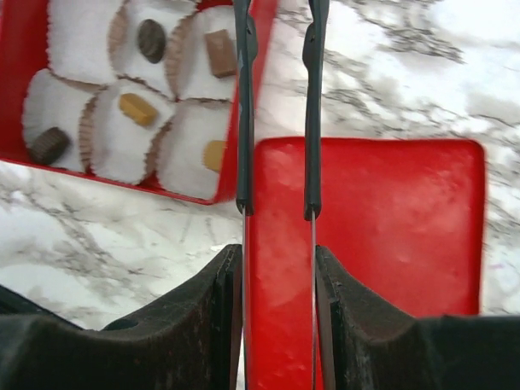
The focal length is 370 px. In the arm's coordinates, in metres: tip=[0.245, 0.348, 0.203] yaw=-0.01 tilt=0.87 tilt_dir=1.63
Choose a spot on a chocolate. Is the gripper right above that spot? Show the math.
Chocolate: at (219, 43)
Where the gripper would land: (306, 227)
Error right in the image ≈ -0.071 m
Error up in the image ≈ 0.159 m
Image right, in the arm's axes = (cos(yaw), sin(yaw)) = (cos(-0.01), sin(-0.01)) = (1.000, -0.010)
Image up, in the arm's axes = (-sin(yaw), cos(yaw)) = (0.010, 1.000)
Move = error right * image right + error up * image up = -0.071 * (1.000, -0.010) + 0.159 * (0.010, 1.000) = (-0.069, 0.160) m
Goal = tip + move = (0.245, 0.348) + (-0.069, 0.160) = (0.176, 0.508) m
Length of the move = sqrt((-0.069)^2 + 0.160^2) = 0.174 m
Lined up (within 0.02 m)? 0.174 >= 0.02, so no
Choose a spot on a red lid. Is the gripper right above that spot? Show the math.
Red lid: at (402, 213)
Where the gripper would land: (306, 227)
Error right in the image ≈ 0.085 m
Error up in the image ≈ 0.012 m
Image right, in the arm's axes = (cos(yaw), sin(yaw)) = (cos(-0.01), sin(-0.01)) = (1.000, -0.010)
Image up, in the arm's axes = (-sin(yaw), cos(yaw)) = (0.010, 1.000)
Move = error right * image right + error up * image up = 0.085 * (1.000, -0.010) + 0.012 * (0.010, 1.000) = (0.085, 0.011) m
Goal = tip + move = (0.245, 0.348) + (0.085, 0.011) = (0.330, 0.359) m
Length of the move = sqrt(0.085^2 + 0.011^2) = 0.086 m
Lined up (within 0.02 m)? 0.086 >= 0.02, so no
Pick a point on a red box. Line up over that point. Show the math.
Red box: at (22, 59)
Where the gripper would land: (306, 227)
Error right in the image ≈ -0.234 m
Error up in the image ≈ 0.147 m
Image right, in the arm's axes = (cos(yaw), sin(yaw)) = (cos(-0.01), sin(-0.01)) = (1.000, -0.010)
Image up, in the arm's axes = (-sin(yaw), cos(yaw)) = (0.010, 1.000)
Move = error right * image right + error up * image up = -0.234 * (1.000, -0.010) + 0.147 * (0.010, 1.000) = (-0.233, 0.149) m
Goal = tip + move = (0.245, 0.348) + (-0.233, 0.149) = (0.012, 0.497) m
Length of the move = sqrt((-0.233)^2 + 0.149^2) = 0.277 m
Lined up before the move (within 0.02 m)? 0.277 >= 0.02, so no
